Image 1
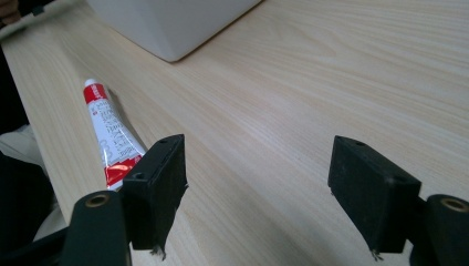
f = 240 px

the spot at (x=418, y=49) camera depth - 18 centimetres.
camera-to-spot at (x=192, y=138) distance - 18 centimetres.
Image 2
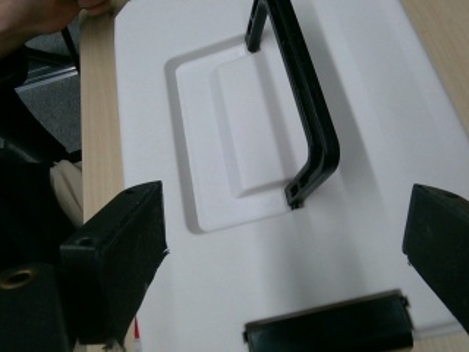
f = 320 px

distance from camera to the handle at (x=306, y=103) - 13 centimetres.
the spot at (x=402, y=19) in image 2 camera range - 17 centimetres.
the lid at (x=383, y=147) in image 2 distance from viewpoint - 15 centimetres.
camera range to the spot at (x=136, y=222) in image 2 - 8 centimetres.
